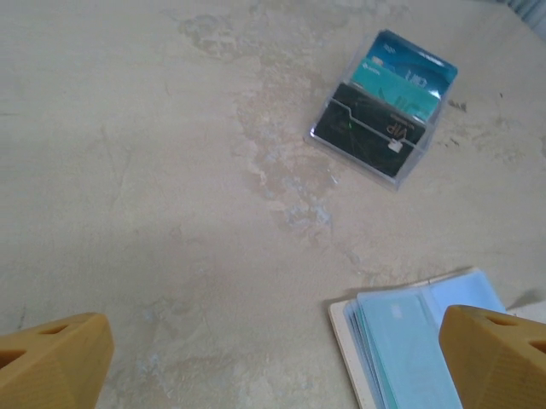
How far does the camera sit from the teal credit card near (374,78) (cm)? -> 32.7 cm
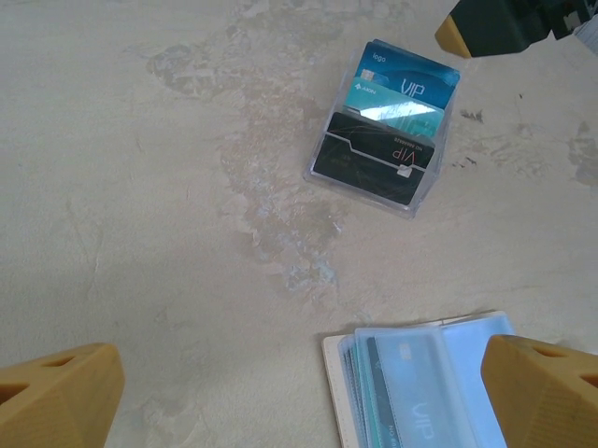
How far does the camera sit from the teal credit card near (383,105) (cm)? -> 32.0 cm
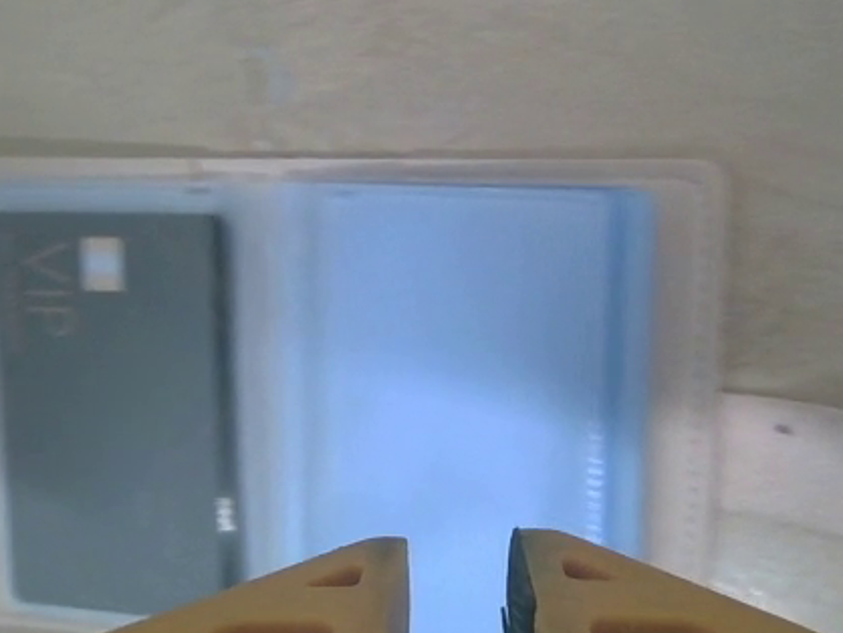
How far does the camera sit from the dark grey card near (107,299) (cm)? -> 16.9 cm
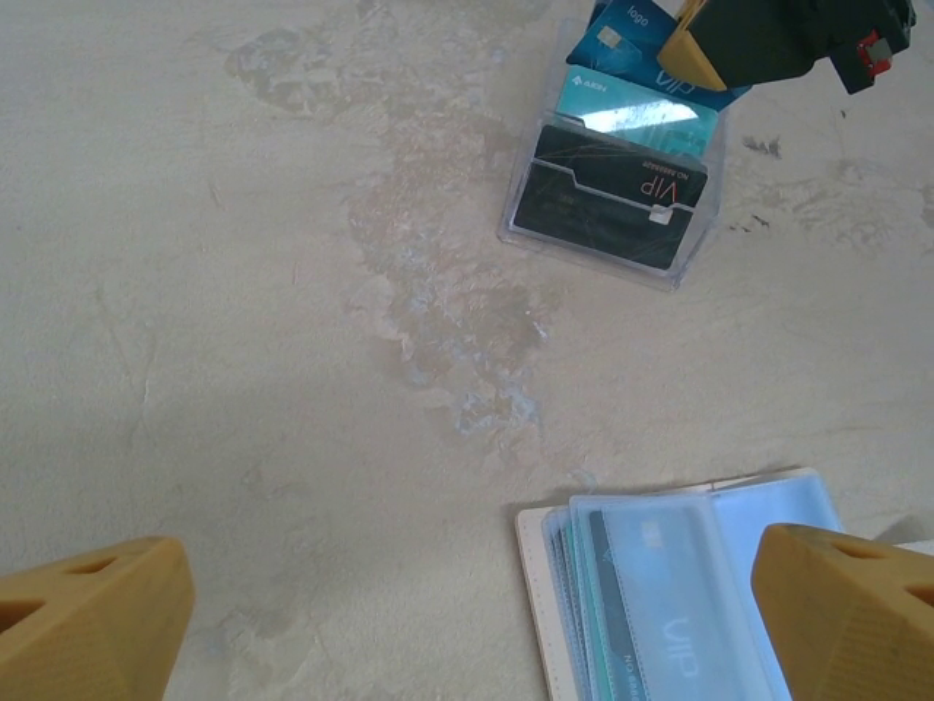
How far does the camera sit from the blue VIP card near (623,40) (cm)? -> 29.6 cm
